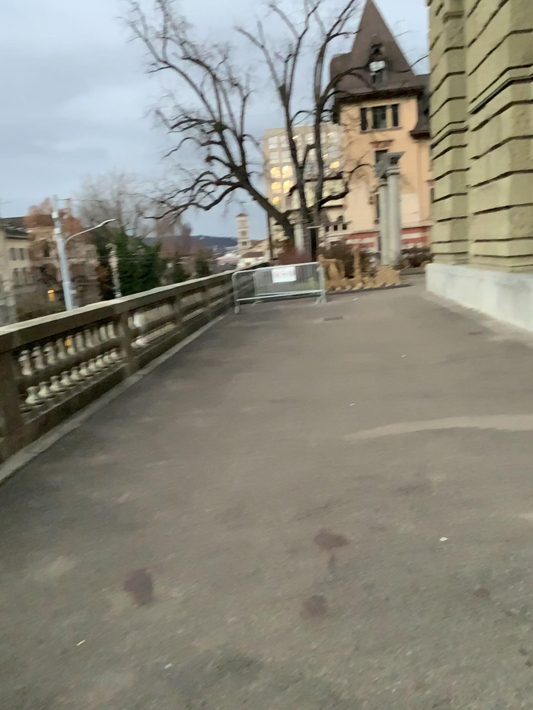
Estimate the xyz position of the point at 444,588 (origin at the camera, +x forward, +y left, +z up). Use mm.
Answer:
(2482, -756, -1019)

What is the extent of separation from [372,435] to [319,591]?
2.09 metres

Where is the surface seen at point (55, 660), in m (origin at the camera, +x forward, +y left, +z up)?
(2.37, 0.85, -1.27)

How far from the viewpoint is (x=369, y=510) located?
10.8 feet

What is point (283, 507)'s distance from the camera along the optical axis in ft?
11.4

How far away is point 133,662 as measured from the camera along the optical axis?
7.48 ft

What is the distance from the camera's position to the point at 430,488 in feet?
11.4

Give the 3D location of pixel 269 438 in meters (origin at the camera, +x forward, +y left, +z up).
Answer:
(4.78, -0.03, -0.74)

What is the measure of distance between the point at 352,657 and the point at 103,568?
1466 millimetres

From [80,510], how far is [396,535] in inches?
81.4

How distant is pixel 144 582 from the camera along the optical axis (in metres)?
2.84

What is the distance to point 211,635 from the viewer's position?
238cm

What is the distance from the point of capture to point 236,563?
2.90 m

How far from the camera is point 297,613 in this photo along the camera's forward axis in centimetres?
244

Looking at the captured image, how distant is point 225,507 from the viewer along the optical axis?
3.58 meters

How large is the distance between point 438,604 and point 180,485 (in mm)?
2111
